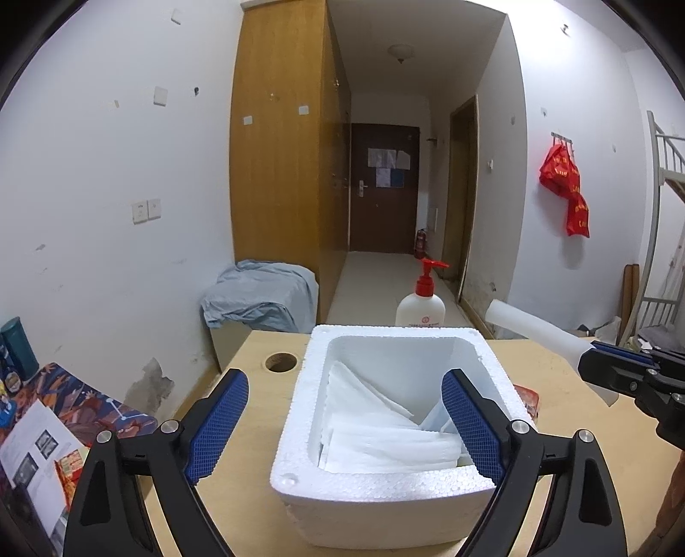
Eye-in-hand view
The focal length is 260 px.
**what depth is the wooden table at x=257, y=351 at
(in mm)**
Roughly 493 millimeters.

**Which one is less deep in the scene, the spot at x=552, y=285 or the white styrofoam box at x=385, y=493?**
Closer: the white styrofoam box at x=385, y=493

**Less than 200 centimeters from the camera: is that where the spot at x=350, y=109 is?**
No

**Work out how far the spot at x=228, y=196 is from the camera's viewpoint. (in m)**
About 1.492 meters from the camera.

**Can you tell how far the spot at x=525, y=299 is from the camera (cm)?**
It's 150.3 centimeters away.

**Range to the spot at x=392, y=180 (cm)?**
The camera is 367.5 centimeters from the spot at x=392, y=180.

